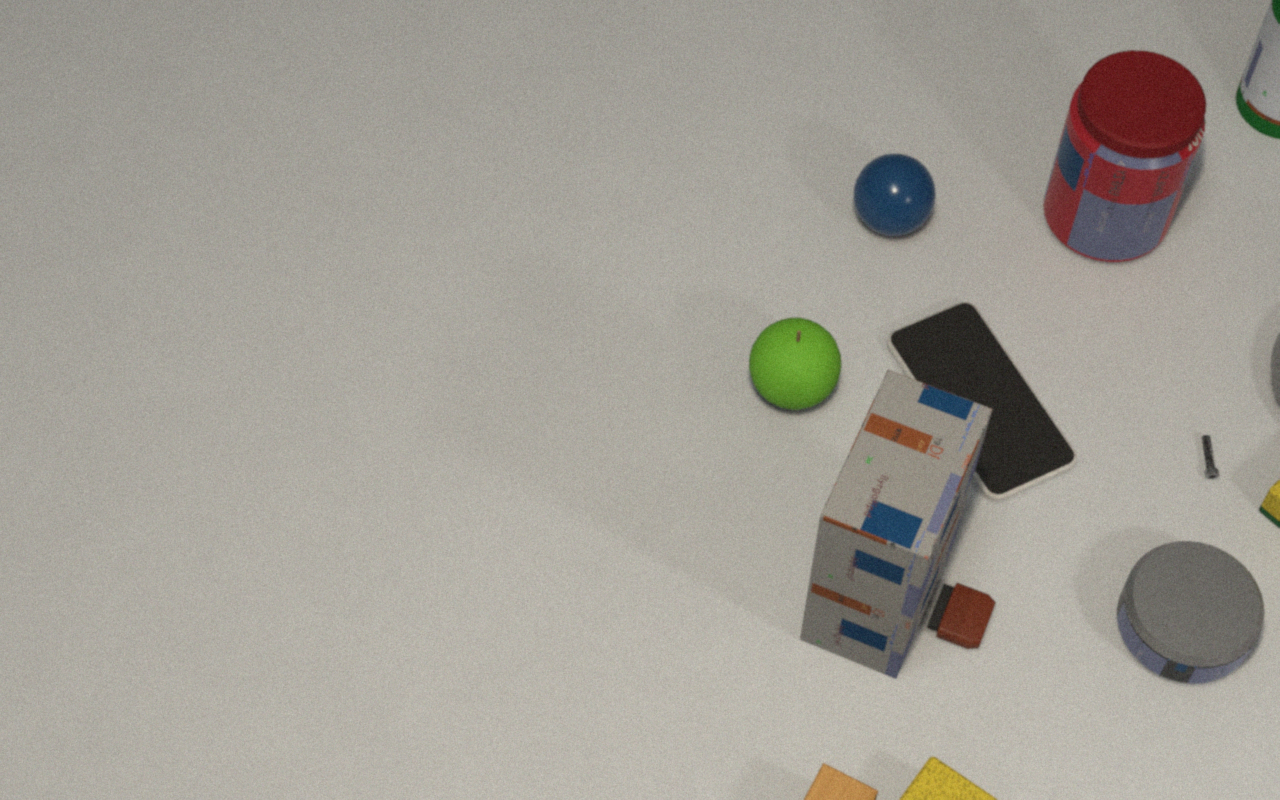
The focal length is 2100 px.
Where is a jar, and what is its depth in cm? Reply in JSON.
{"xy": [1124, 155], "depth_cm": 136.0}
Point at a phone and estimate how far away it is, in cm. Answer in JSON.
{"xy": [995, 382], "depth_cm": 139.7}
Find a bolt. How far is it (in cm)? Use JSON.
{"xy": [1209, 459], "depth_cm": 136.8}
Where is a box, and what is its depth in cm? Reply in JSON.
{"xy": [891, 522], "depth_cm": 116.4}
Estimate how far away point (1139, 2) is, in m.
1.580
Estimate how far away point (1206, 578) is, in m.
1.293
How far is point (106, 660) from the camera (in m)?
1.300
